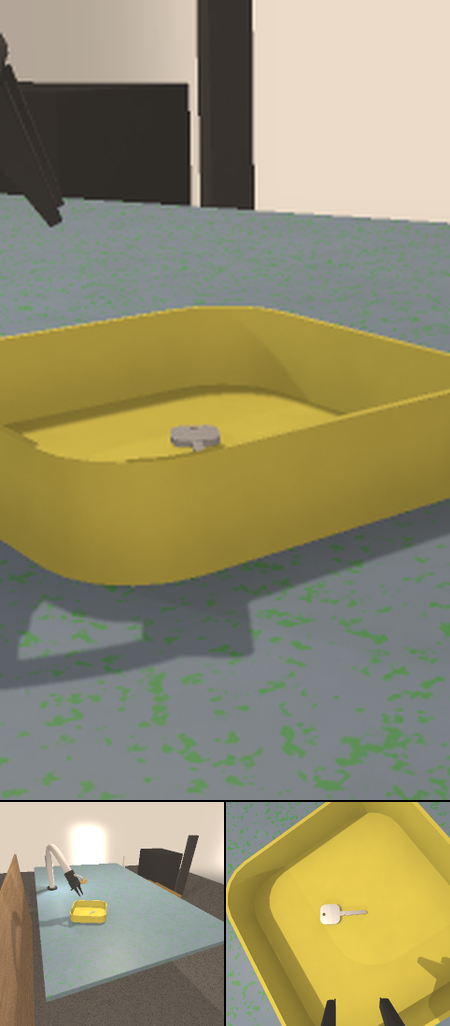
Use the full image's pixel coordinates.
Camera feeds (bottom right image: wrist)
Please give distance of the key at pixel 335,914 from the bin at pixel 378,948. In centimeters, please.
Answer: about 6.7 centimeters
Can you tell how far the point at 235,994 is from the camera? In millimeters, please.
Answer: about 243 millimeters
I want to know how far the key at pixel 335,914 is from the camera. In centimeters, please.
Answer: about 22.7 centimeters
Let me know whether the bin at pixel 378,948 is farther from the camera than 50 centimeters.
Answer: no
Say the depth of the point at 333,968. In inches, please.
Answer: about 8.8 inches
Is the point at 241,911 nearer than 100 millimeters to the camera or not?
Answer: no
